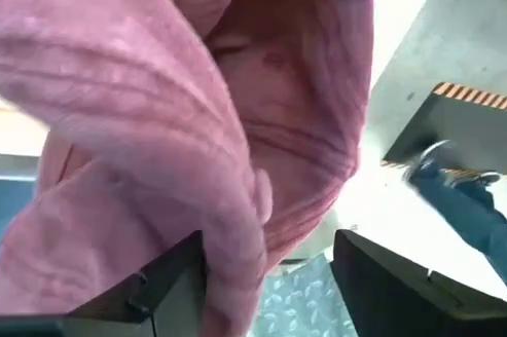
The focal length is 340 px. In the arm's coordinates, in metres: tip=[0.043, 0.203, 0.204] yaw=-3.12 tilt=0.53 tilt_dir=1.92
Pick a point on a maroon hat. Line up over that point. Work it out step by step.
Maroon hat: pixel (245, 231)
Going straight down, the gripper lands at: (248, 139)
Gap right in the picture ≈ -0.013 m
Gap up in the picture ≈ 0.018 m, ignoring height (the point only appears below the landing spot because of the viewpoint)
Picture right, in the arm's axes = (cos(yaw), sin(yaw)) = (cos(-3.12), sin(-3.12)) = (-1.000, -0.022)
Picture up, in the arm's axes = (-sin(yaw), cos(yaw)) = (0.022, -1.000)
Move = gap right * picture right + gap up * picture up = -0.013 * (-1.000, -0.022) + 0.018 * (0.022, -1.000) = (0.013, -0.018) m
Goal = tip + move = (0.043, 0.203) + (0.013, -0.018) = (0.056, 0.185) m
Length of the move = sqrt(0.013^2 + (-0.018)^2) = 0.022 m
Already lined up (within 0.02 m)? 0.022 >= 0.02, so no
